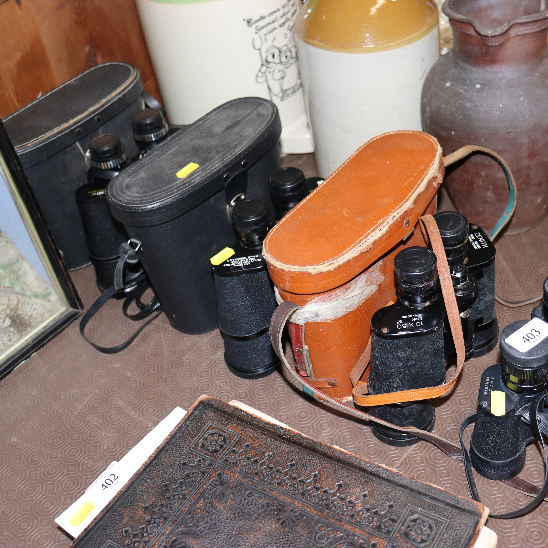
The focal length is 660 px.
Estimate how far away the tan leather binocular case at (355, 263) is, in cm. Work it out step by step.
Edges: (431, 135), (309, 385)
True span ≈ 35.1 cm
Span in pixels = √((431 − 309)² + (385 − 135)²) = 278 px
Distance = focal length × true span / span in pixels = 660 × 35.1 / 278 = 83.3 cm
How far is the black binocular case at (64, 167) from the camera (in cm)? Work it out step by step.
Edges: (22, 107), (88, 263)
True span ≈ 28.1 cm
Span in pixels = √((88 − 22)² + (263 − 107)²) = 169 px
Distance = focal length × true span / span in pixels = 660 × 28.1 / 169 = 109.7 cm
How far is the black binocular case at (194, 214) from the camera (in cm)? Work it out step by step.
Edges: (209, 111), (208, 331)
True span ≈ 32.2 cm
Span in pixels = √((209 − 208)² + (331 − 111)²) = 220 px
Distance = focal length × true span / span in pixels = 660 × 32.2 / 220 = 96.6 cm
